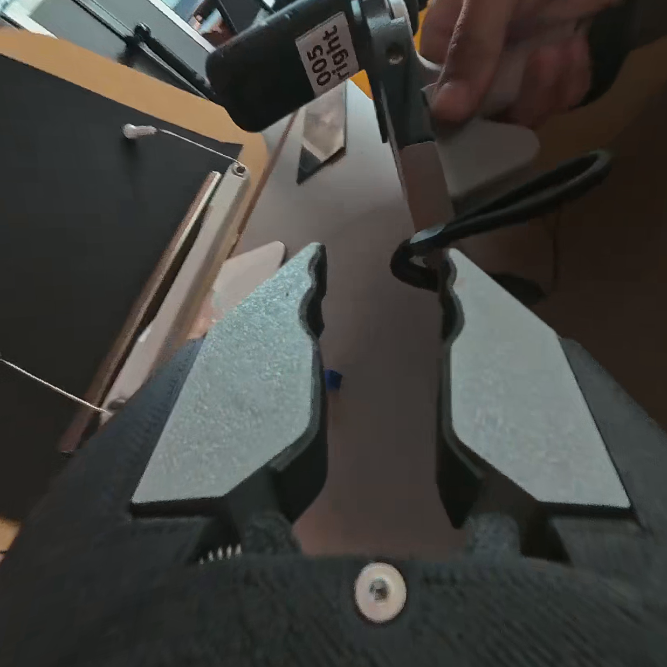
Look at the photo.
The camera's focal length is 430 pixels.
I'm trying to figure out if the spot at [93, 531] or the spot at [110, 68] is closer to the camera. Which?

Should be the spot at [93, 531].

Which is at less depth: the spot at [178, 224] or the spot at [148, 477]?

the spot at [148, 477]

is the spot at [647, 88] behind the spot at [91, 115] depth-wise
True or false?

False.

what depth is the spot at [187, 450] at

Approximately 0.076 m.

dist the spot at [91, 115] to the spot at [187, 450]?

Looks like 0.368 m.

